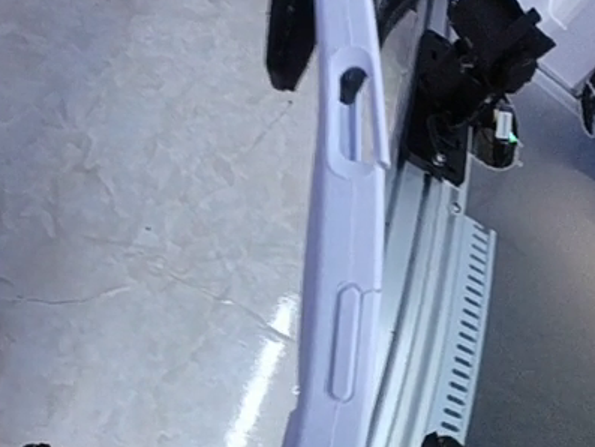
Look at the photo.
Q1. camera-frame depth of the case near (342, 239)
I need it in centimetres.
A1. About 8.8 cm.

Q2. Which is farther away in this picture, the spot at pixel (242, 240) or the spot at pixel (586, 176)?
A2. The spot at pixel (586, 176).

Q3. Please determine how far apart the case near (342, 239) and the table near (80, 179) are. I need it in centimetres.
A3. About 28.8 cm.

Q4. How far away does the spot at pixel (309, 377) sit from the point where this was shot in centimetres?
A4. About 8.1 cm.

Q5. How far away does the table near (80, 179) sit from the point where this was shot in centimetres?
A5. About 33.0 cm.

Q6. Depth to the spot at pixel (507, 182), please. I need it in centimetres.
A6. About 51.7 cm.

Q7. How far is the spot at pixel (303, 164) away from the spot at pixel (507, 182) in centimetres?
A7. About 23.4 cm.

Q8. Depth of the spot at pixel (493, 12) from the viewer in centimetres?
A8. About 39.9 cm.

